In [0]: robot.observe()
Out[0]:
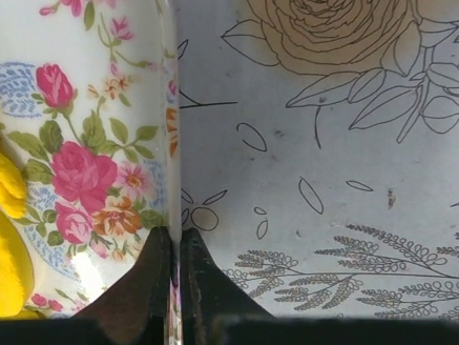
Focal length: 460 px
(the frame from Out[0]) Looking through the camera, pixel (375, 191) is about 0.131 metres away.
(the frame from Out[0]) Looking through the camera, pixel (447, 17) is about 0.107 metres away.
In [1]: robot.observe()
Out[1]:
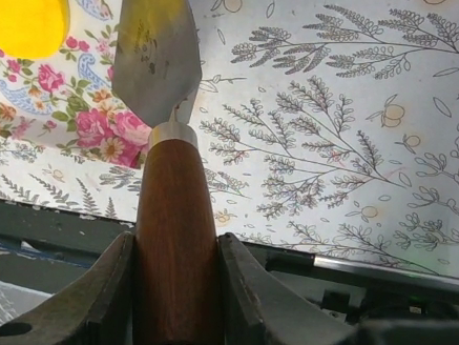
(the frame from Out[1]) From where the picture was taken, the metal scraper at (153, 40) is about 0.199 metres away.
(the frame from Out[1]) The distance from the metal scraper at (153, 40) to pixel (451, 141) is 0.160 metres.
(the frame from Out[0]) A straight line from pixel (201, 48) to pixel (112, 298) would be 0.069 metres long.
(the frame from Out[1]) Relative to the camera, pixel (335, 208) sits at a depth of 0.291 metres.
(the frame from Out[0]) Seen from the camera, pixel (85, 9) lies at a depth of 0.120 metres.
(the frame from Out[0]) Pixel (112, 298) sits 0.086 metres from the camera.
